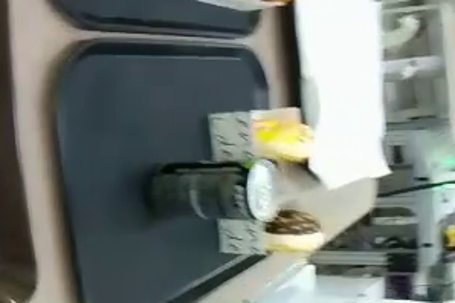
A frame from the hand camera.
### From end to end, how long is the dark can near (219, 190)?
4.5 in

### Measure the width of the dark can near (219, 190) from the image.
1.8 in

